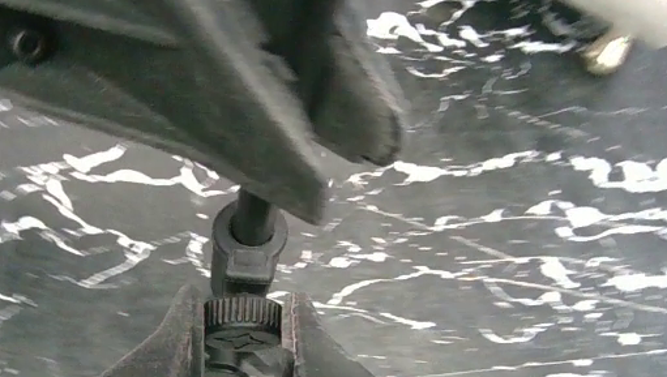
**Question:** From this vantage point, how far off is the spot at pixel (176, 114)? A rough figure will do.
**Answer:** roughly 10 cm

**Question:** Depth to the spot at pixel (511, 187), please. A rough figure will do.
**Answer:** roughly 37 cm

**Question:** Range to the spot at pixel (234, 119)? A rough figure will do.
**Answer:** roughly 9 cm

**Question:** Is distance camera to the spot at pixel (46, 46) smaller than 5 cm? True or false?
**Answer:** false

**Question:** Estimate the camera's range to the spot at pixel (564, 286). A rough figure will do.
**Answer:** roughly 34 cm

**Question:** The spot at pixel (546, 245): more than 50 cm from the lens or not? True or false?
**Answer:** false

